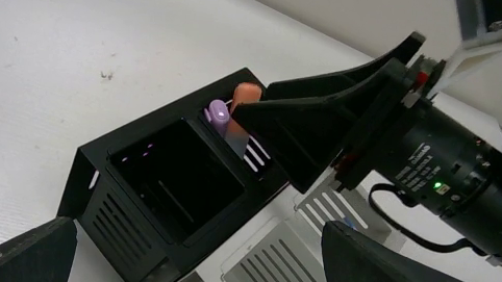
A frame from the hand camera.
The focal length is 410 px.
Between saying the black compartmented box located at <158, 189> is on the photo's right and saying it is on the photo's left, which is accurate, the second or the first? Answer: The second.
Which side edge of the image, right or left, would the black compartmented box located at <158, 189> reach first if pushed sideways along the shortest route out? Answer: Left.
